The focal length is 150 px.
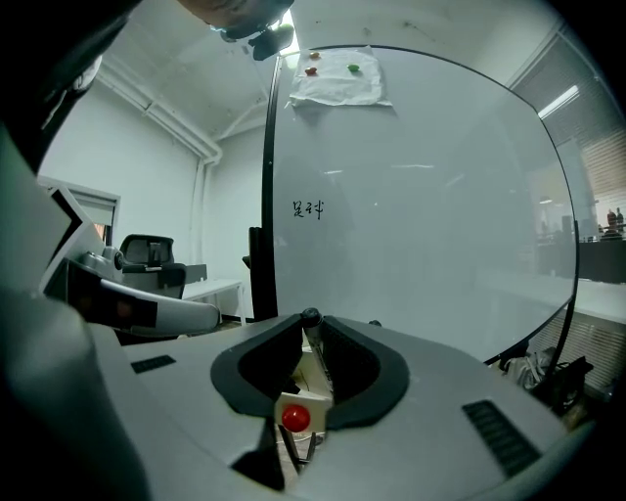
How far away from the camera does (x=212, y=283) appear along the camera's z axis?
1.780 meters

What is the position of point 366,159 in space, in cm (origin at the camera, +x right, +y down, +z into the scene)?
(8.4, -14.1, 20.8)

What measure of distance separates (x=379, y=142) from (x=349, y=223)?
5.94 inches

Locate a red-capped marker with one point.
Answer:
[294, 418]

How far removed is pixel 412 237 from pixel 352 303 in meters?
0.134

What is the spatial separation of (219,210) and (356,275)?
2.554 metres

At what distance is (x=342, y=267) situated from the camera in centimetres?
21.2

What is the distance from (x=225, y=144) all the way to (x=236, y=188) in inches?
40.60

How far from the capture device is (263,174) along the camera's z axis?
0.236m

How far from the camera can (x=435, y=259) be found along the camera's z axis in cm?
19.0

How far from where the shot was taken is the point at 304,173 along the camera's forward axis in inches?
8.79

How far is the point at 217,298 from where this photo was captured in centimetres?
217.8

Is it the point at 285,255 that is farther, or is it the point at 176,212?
the point at 176,212

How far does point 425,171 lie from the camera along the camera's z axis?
0.632 feet

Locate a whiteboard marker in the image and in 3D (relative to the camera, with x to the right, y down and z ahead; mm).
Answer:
(313,334), at (0, 68, 106)

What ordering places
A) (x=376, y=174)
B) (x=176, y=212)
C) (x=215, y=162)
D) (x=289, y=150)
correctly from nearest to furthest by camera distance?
(x=376, y=174), (x=289, y=150), (x=176, y=212), (x=215, y=162)

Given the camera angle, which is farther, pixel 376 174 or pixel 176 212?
pixel 176 212

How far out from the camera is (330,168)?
0.712 ft

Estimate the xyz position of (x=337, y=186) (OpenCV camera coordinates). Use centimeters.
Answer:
(3.7, -9.3, 21.5)
